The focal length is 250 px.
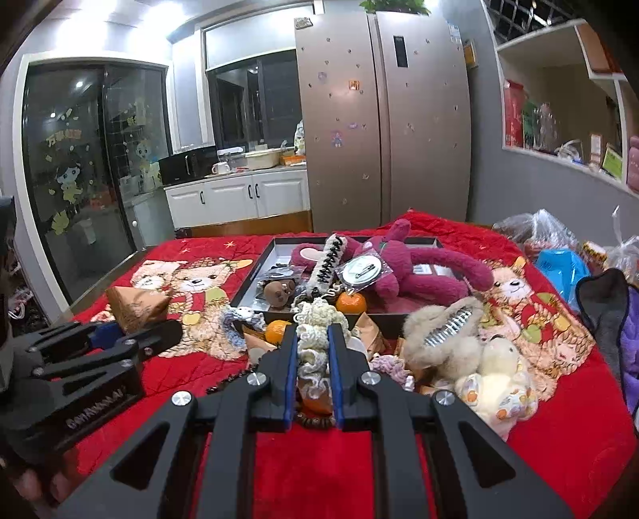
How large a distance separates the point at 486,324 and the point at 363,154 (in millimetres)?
1089

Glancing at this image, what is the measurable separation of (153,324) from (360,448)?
0.189 m

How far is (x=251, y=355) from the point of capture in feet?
0.768

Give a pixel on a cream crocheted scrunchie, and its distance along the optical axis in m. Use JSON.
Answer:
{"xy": [316, 331], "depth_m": 0.117}

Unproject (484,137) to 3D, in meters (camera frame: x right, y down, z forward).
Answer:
(0.880, -0.665, 0.899)

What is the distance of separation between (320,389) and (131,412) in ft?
0.824

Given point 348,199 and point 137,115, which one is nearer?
point 348,199

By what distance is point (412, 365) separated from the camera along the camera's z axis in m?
0.186

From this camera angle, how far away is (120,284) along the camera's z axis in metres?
0.426

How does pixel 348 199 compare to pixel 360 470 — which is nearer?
pixel 360 470

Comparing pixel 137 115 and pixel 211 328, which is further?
pixel 137 115

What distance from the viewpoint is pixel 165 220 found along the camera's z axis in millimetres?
2043

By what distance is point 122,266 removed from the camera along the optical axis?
1.803ft

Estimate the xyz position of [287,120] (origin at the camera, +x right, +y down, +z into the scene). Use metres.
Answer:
(-0.222, -1.265, 1.848)

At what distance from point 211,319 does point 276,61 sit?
7.359 feet

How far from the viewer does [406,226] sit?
35.7 cm

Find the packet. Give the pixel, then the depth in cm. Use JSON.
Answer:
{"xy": [136, 304], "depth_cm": 13.1}

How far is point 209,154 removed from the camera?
6.009ft

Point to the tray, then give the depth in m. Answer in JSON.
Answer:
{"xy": [256, 280], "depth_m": 0.379}

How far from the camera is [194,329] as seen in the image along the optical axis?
12.31 inches
